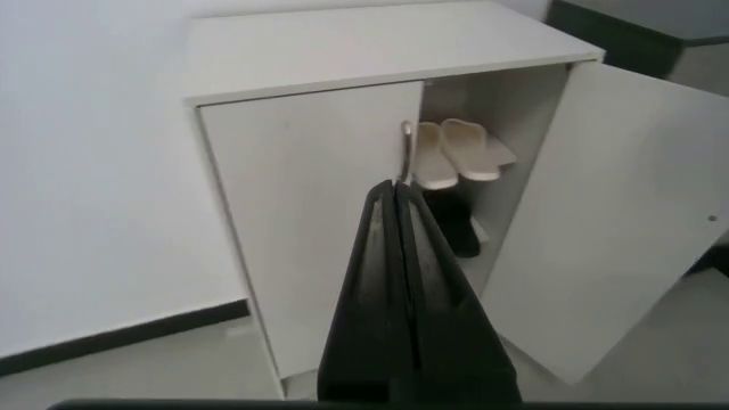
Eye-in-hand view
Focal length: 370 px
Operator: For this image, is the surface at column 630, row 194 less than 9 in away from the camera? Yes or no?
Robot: no
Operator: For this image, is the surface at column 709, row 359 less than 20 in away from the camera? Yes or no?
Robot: no
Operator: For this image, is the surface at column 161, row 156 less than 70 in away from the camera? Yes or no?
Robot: yes
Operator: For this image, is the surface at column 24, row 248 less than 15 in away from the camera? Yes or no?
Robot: no
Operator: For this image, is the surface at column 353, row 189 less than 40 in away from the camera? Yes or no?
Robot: yes
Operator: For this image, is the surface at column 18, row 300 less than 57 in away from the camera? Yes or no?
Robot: yes
